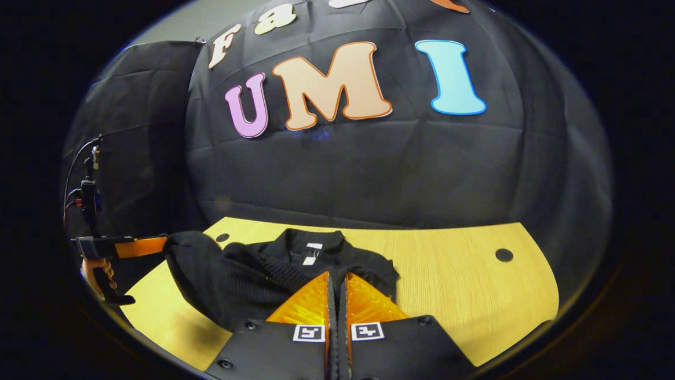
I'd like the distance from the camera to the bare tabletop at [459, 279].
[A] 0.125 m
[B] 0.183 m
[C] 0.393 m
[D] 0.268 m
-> D
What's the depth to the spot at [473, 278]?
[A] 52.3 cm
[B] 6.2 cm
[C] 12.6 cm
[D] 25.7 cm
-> D
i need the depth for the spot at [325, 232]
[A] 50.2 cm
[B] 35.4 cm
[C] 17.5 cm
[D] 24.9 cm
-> A
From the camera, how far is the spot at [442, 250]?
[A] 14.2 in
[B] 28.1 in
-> A
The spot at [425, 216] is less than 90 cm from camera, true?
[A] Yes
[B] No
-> A
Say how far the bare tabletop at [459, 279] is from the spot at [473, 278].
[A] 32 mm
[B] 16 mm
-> A
